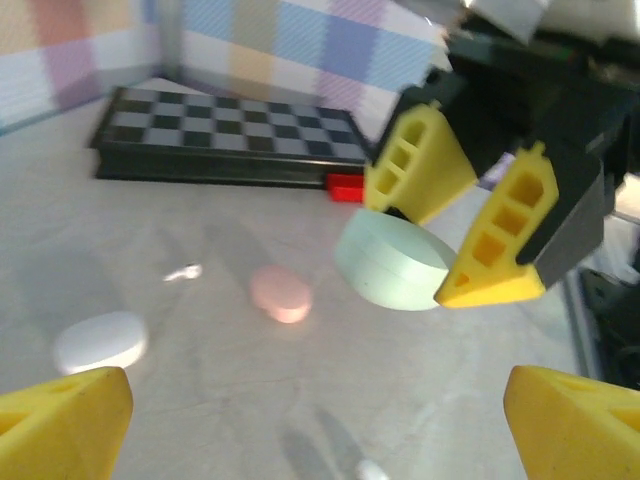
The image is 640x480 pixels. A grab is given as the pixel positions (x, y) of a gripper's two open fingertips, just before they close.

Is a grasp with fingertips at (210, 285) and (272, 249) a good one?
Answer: No

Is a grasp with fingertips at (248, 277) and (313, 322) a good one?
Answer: Yes

